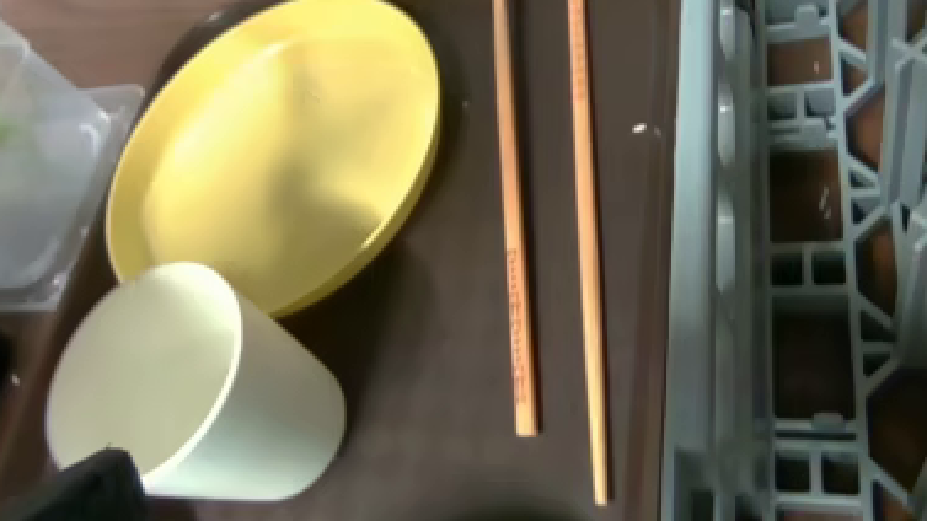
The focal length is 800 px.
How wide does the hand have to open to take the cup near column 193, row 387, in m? The cup near column 193, row 387 is roughly 0.067 m across.
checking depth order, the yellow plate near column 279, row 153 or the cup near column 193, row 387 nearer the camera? For the yellow plate near column 279, row 153 versus the cup near column 193, row 387, closer to the camera is the cup.
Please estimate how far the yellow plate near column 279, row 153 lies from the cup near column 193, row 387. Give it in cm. The Euclidean distance from the yellow plate near column 279, row 153 to the cup near column 193, row 387 measures 15.2 cm.
